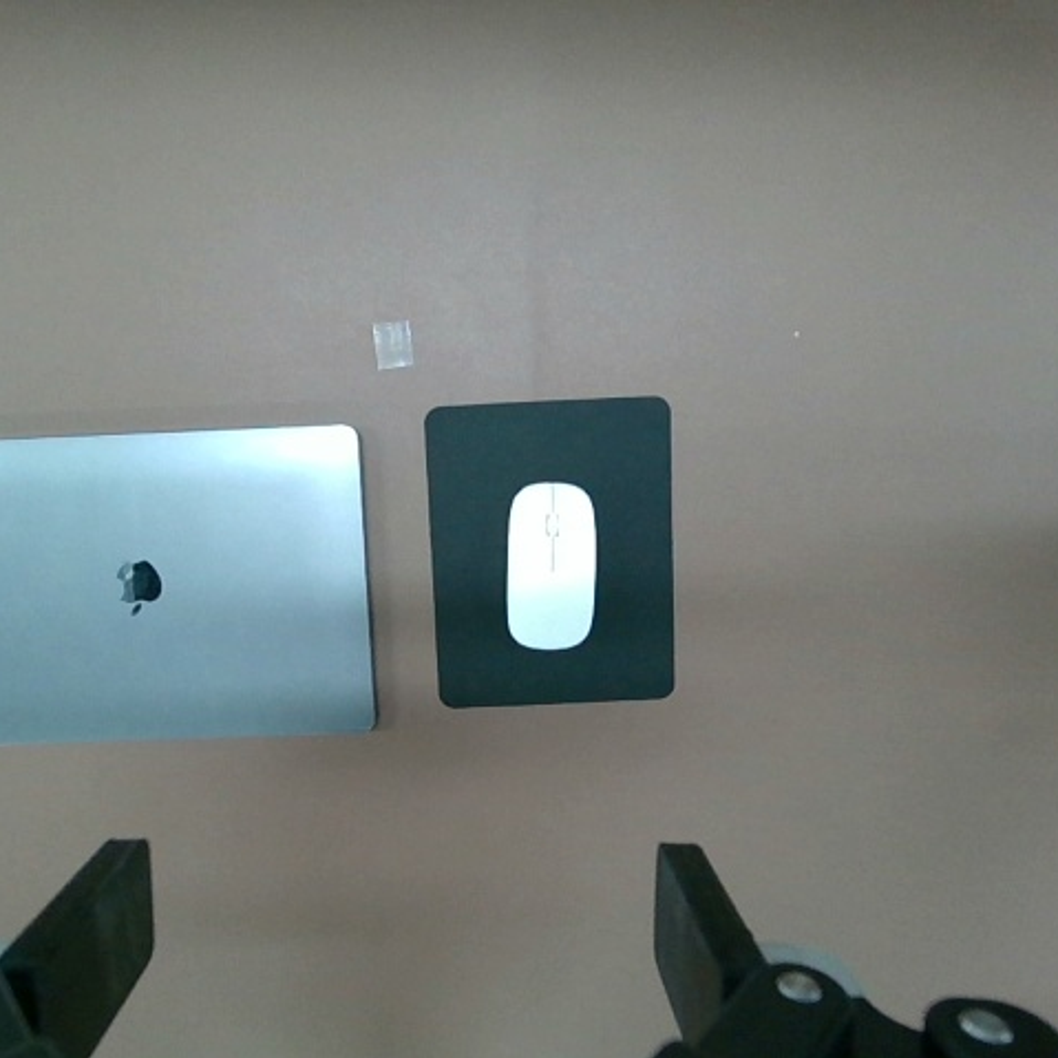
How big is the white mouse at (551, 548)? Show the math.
True size ≈ 11.5 cm
Endpoints: (551, 482), (551, 650)
Size in pixels = 650 - 482 = 168 px
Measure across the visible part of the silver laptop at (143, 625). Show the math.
True size ≈ 21.0 cm
Endpoints: (135, 436), (149, 738)
Size in pixels = √((149 - 135)² + (738 - 436)²) = 302 px
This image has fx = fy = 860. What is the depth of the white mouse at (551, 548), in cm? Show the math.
Distance = focal length · true size / size in pixels = 860 · 11.5 / 168 = 58.9 cm
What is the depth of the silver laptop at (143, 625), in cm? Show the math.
Distance = focal length · true size / size in pixels = 860 · 21.0 / 302 = 59.8 cm
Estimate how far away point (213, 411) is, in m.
0.572
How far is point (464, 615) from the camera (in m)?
0.587
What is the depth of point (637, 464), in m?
0.572
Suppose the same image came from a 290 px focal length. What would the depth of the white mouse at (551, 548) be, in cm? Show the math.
Distance = focal length · true size / size in pixels = 290 · 11.5 / 168 = 19.9 cm
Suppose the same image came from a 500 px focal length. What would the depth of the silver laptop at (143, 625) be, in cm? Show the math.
Distance = focal length · true size / size in pixels = 500 · 21.0 / 302 = 34.8 cm
